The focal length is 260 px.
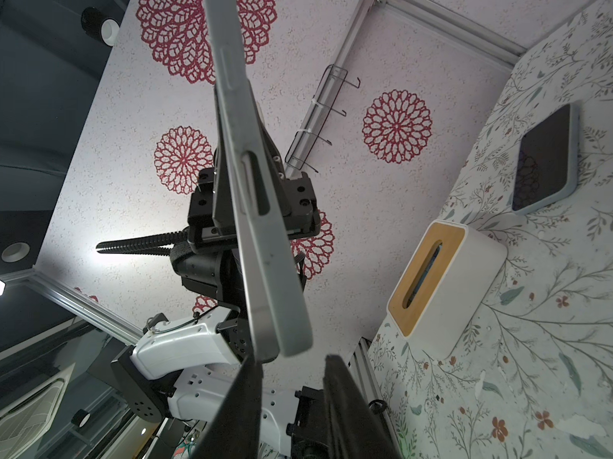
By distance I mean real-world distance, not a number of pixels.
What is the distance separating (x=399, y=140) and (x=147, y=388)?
2.305 ft

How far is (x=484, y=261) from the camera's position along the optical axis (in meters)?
0.362

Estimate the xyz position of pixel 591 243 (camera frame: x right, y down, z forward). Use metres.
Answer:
(0.282, 0.012, 0.269)

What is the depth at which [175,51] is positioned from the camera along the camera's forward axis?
0.659 m

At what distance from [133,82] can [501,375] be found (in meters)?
0.938

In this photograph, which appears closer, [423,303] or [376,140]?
[423,303]

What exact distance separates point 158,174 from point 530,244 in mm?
790

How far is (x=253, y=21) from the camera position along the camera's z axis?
2.129ft

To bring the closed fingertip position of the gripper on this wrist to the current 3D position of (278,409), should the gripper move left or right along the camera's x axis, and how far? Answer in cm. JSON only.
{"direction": "left", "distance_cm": 3.6}

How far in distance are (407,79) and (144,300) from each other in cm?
90.5

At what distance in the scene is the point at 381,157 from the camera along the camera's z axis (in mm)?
673

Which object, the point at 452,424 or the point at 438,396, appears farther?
the point at 438,396

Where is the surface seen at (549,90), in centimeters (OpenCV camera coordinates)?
(39.7, -21.3, 43.5)

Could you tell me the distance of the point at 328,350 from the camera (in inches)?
28.31

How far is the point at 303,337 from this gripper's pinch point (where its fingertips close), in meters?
0.034

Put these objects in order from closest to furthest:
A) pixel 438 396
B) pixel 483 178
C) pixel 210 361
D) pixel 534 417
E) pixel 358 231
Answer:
1. pixel 534 417
2. pixel 210 361
3. pixel 438 396
4. pixel 483 178
5. pixel 358 231

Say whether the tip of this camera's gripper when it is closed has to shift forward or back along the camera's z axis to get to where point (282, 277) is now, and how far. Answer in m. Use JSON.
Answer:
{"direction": "back", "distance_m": 0.024}

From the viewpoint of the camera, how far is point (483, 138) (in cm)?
56.9

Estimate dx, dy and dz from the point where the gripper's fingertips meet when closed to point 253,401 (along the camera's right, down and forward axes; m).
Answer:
(-0.011, -0.004, -0.024)

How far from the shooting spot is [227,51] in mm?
87

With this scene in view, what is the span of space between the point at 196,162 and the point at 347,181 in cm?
40.9

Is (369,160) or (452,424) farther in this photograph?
(369,160)

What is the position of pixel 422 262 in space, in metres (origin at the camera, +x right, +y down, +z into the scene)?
(0.195, 0.052, 0.445)

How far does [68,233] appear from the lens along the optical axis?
709 millimetres

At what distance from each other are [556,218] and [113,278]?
3.121 ft

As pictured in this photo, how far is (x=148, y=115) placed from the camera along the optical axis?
0.674 m

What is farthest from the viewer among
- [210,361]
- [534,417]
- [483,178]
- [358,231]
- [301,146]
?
[358,231]
